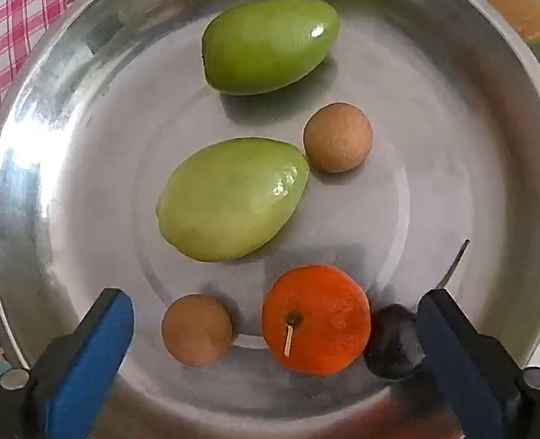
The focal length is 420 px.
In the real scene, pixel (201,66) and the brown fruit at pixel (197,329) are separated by 10.8 centimetres, point to point.
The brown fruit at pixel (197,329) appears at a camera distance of 13.5 centimetres.
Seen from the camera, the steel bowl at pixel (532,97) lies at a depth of 12.3 centimetres.
